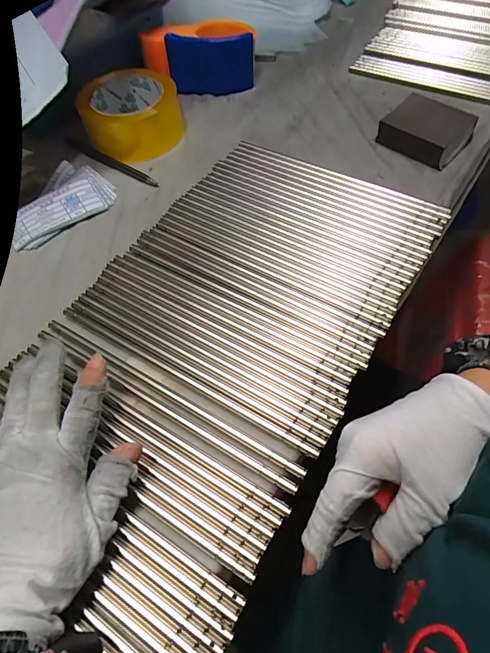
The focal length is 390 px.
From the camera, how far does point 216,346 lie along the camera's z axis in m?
0.296

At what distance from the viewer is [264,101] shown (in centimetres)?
46.3

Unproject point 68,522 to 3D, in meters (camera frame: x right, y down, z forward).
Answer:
(-0.093, 0.103, 0.202)

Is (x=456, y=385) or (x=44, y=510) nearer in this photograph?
(x=44, y=510)

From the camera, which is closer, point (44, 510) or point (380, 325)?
point (44, 510)

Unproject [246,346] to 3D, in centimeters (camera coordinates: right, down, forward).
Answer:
(0.1, 1.5, 29.7)

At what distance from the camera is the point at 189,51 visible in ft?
1.464

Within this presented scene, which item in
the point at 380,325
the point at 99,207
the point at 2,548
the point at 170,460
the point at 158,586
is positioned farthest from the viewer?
the point at 99,207

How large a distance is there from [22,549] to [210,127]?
43.7 cm

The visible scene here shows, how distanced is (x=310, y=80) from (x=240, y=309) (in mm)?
349

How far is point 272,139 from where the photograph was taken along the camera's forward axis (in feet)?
1.426

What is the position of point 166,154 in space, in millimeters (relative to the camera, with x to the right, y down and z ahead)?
(-86, -190, 426)

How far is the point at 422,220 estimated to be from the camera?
355 mm

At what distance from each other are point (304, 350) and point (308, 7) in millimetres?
553

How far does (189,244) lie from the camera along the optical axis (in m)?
0.354

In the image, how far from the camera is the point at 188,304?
319 millimetres

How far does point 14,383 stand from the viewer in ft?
0.859

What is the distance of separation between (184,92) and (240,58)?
0.263 feet

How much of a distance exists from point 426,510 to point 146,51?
54.1cm

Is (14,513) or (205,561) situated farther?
(205,561)

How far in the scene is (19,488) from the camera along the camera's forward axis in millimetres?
213

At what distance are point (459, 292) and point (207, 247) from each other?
0.520m

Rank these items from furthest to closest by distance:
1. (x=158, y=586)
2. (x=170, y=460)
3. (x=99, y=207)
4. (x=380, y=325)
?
(x=99, y=207)
(x=380, y=325)
(x=170, y=460)
(x=158, y=586)
